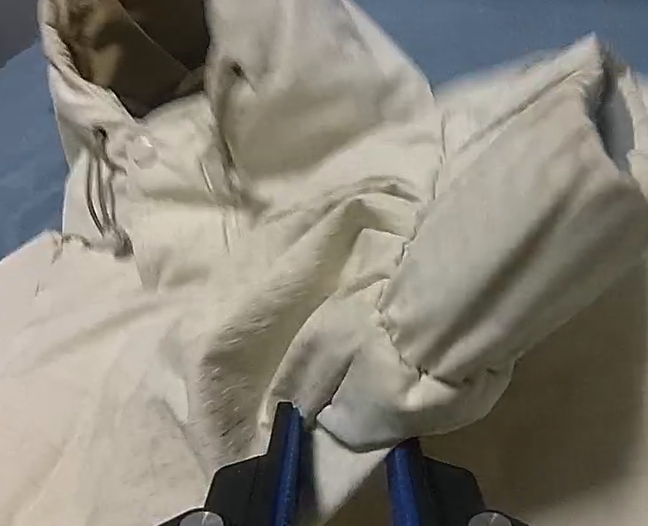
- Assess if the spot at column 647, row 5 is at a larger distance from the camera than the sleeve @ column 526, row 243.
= Yes.
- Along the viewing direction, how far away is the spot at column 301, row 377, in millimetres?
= 119
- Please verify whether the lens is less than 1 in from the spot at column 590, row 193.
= No.
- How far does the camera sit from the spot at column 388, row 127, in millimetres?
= 268
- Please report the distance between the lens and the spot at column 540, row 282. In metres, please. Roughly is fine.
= 0.09
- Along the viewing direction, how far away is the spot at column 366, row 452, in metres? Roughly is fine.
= 0.11
